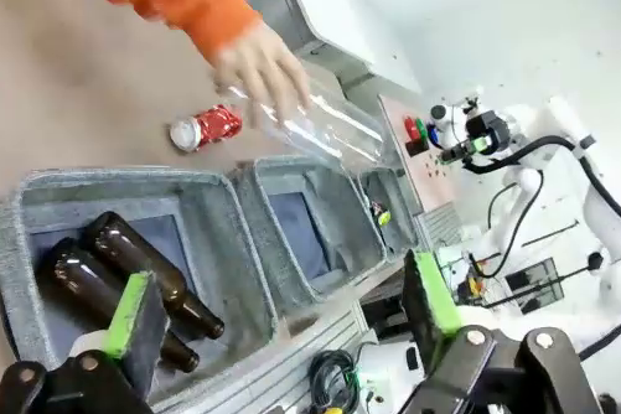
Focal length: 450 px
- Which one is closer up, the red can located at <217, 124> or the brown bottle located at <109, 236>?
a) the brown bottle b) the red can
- a)
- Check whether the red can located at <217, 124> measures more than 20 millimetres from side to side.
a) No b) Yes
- b)
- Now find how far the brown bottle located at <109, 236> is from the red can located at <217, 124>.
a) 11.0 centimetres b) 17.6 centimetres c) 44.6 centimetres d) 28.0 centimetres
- d)
